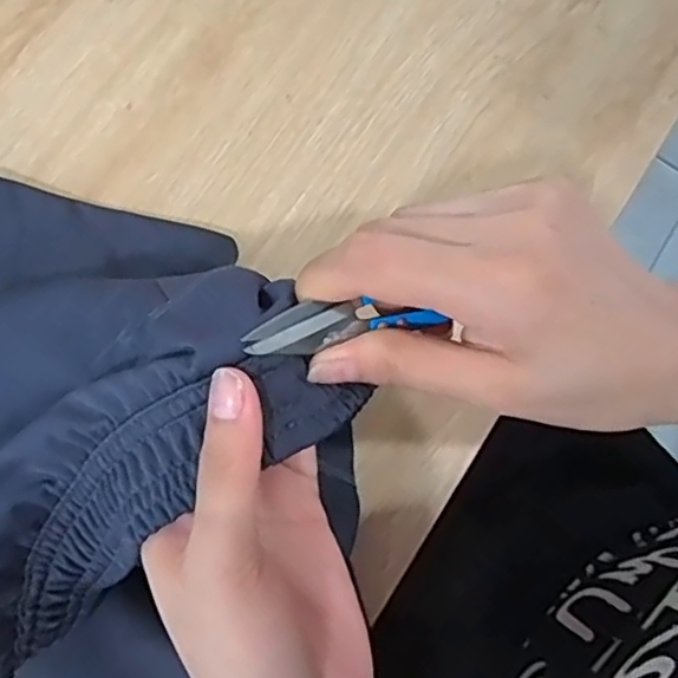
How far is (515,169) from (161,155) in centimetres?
21.6

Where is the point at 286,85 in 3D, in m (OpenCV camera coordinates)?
(-0.035, -0.161, 0.423)

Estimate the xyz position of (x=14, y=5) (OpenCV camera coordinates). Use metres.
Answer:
(-0.208, -0.214, 0.398)

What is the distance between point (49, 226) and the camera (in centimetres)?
36.8

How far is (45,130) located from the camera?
0.389m

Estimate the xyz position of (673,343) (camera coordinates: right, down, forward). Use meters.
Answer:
(0.098, -0.001, 0.228)

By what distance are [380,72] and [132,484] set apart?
0.315 meters

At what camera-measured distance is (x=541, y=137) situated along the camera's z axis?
1.458ft

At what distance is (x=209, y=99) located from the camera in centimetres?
41.0

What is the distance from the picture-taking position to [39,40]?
39.7 cm

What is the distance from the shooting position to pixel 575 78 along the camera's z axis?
1.489 feet

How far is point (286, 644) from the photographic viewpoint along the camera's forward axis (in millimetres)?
211

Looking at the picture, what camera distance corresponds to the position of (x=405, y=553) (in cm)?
38.5

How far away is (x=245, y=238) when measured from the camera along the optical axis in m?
0.400
